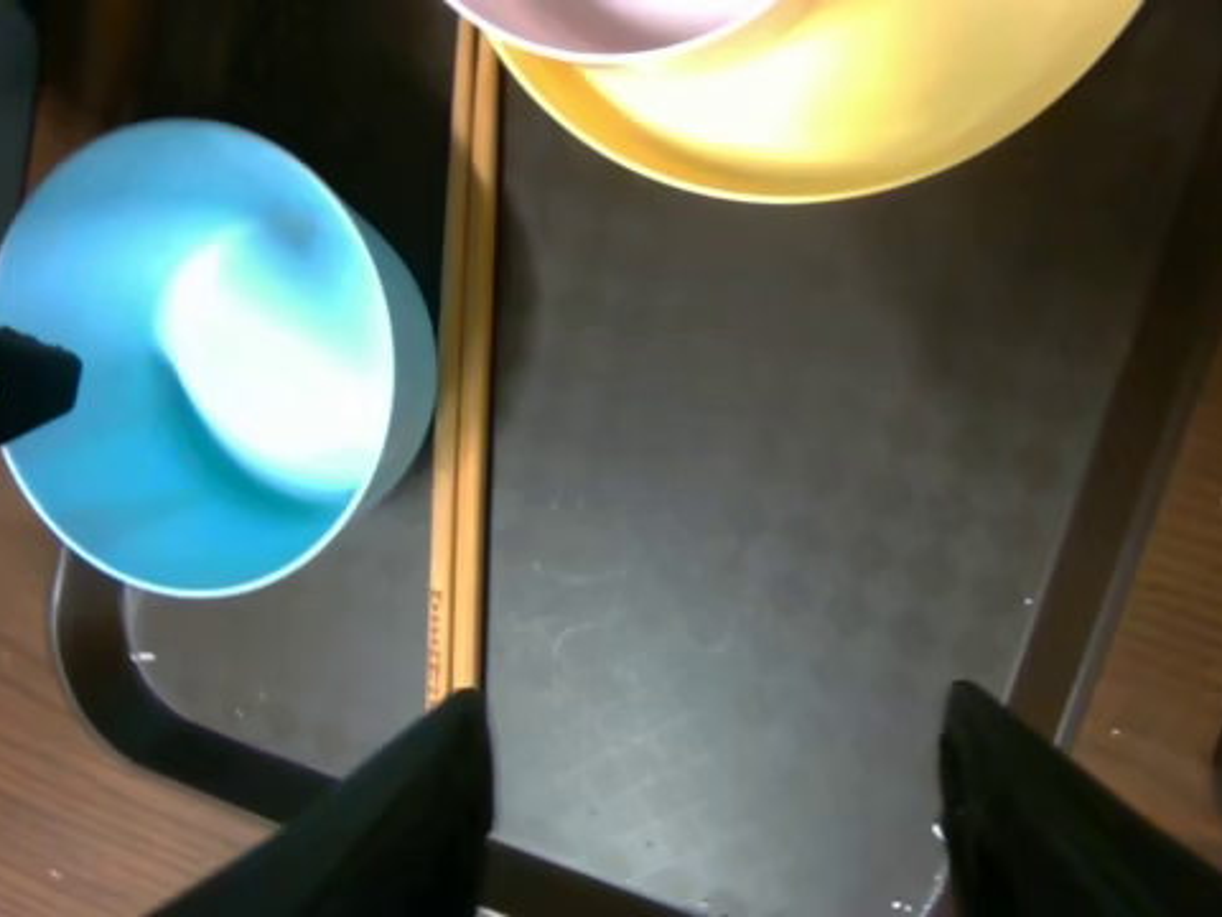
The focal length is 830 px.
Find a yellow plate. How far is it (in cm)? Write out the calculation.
Position in the image: (823, 113)
Opposite edges: (573, 134), (1093, 62)
Size in pixels = √((1093 - 573)² + (134 - 62)²) = 525 px
Real size ≈ 12.7 cm
Depth = focal length · real size / size in pixels = 830 · 12.7 / 525 = 20.1 cm
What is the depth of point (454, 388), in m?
0.241
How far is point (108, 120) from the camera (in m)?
0.258
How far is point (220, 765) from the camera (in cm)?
26.7
